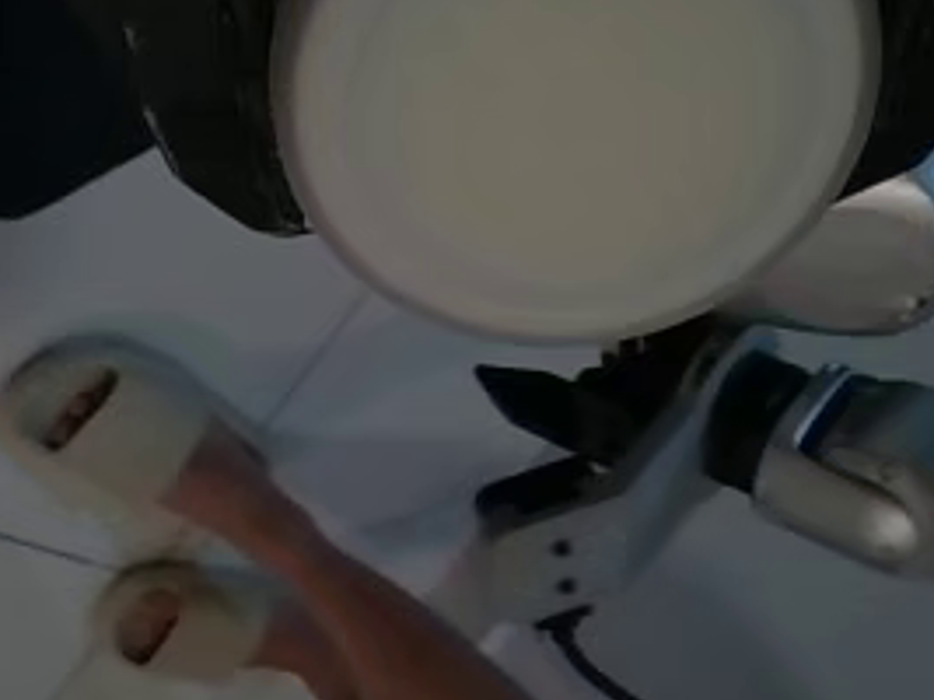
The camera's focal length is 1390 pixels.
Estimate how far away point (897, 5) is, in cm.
8.1
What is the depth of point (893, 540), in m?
0.442
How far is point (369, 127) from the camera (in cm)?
7.8
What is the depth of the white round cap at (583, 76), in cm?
7.8
